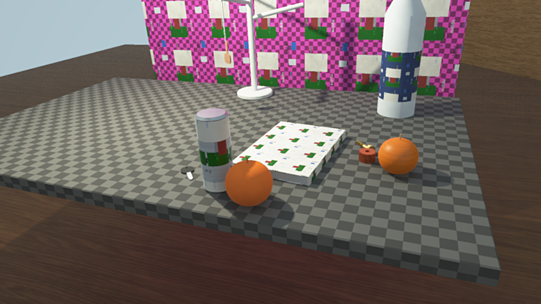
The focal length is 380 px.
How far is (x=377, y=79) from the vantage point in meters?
1.324

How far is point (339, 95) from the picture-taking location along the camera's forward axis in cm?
109.0

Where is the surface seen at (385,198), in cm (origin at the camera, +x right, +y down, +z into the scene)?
(18.0, 7.3, 59.2)

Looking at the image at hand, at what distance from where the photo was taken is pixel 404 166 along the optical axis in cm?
62.8

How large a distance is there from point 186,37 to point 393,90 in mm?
947

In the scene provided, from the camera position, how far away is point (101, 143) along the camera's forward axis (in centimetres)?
84.6

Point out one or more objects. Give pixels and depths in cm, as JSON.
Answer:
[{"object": "book", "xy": [294, 151], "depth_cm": 72.2}, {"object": "key", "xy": [188, 171], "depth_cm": 69.7}, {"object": "can", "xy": [214, 148], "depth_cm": 58.8}, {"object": "gear", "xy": [367, 155], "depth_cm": 69.3}]

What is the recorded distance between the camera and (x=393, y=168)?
2.085 feet

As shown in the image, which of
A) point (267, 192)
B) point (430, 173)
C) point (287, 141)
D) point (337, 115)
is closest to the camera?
point (267, 192)

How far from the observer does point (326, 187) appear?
2.065 feet

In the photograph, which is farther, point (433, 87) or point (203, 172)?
point (433, 87)

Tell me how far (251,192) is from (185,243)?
1.097 m

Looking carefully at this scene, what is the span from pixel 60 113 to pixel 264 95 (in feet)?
1.883

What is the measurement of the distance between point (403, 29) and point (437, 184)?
0.377m

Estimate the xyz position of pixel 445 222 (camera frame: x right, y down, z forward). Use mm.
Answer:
(246, 99, 531)

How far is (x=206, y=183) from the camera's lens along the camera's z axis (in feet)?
2.048

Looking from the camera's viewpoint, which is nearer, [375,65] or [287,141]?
[287,141]

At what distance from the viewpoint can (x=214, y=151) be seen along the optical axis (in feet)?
1.939
